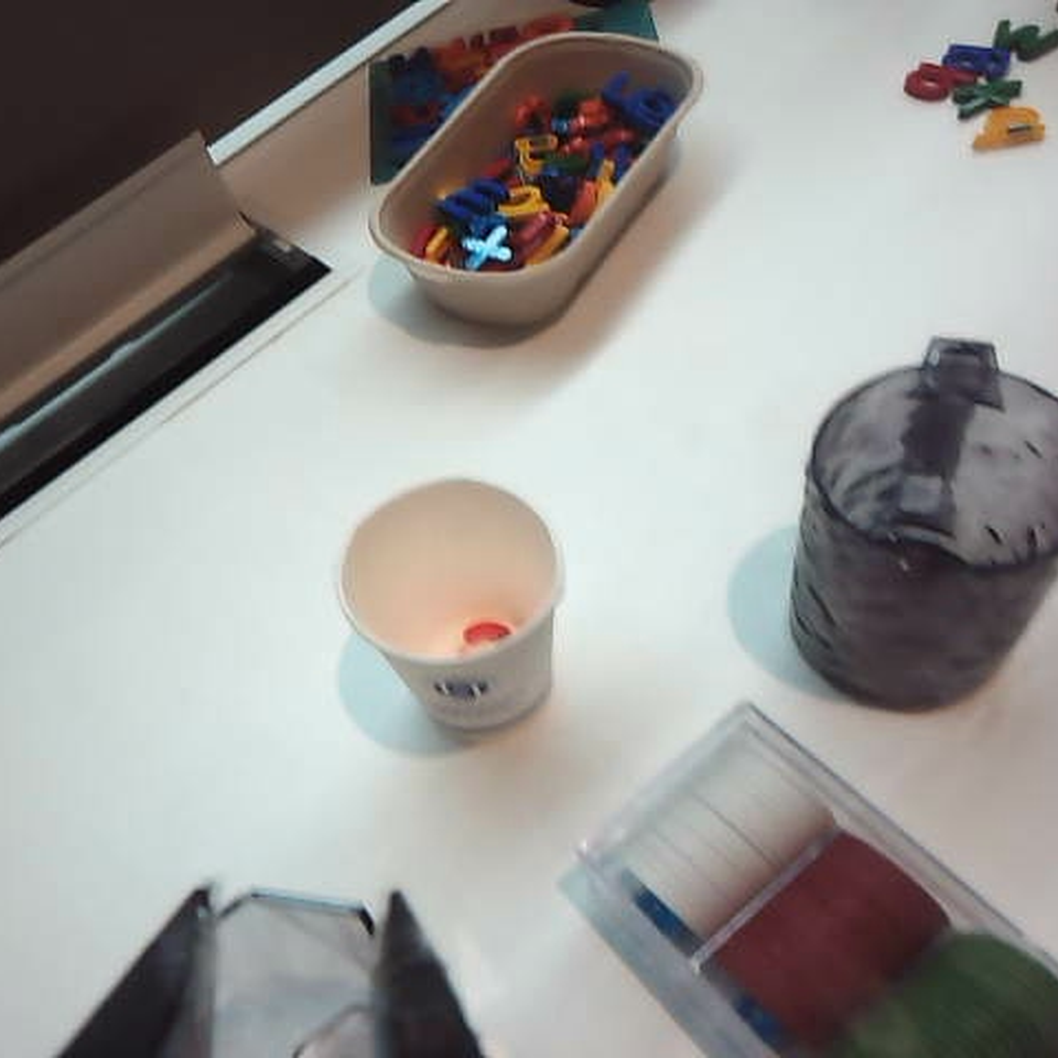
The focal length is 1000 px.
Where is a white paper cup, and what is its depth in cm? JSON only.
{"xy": [452, 596], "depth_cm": 37.3}
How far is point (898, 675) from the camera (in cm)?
32.9
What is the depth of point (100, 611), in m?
0.454
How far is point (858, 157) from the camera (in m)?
0.508
